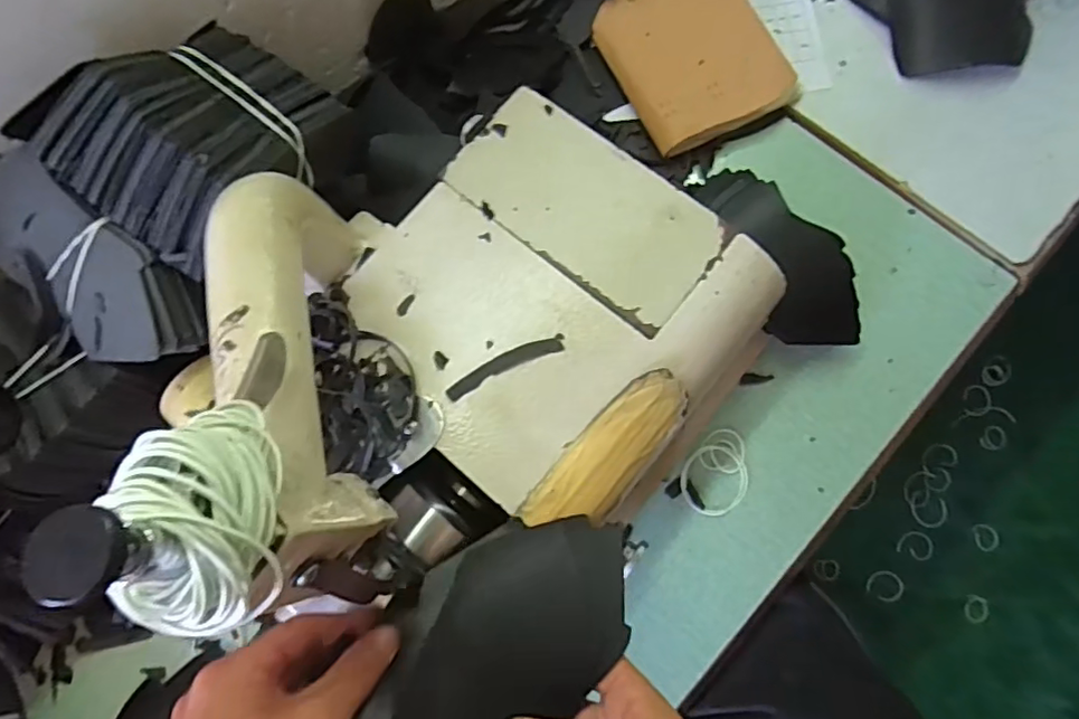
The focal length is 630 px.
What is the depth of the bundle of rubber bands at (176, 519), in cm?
19.9
